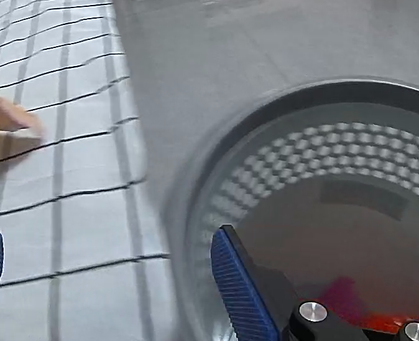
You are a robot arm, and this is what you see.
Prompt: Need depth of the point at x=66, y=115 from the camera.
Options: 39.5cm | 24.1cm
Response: 24.1cm

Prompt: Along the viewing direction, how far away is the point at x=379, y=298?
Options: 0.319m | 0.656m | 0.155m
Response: 0.319m

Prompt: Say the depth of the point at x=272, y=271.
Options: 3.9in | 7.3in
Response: 3.9in

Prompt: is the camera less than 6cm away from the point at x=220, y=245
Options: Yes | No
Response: No

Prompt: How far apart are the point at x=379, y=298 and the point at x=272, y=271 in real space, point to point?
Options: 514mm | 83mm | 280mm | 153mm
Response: 280mm

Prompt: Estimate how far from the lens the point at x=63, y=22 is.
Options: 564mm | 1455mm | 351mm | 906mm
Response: 351mm

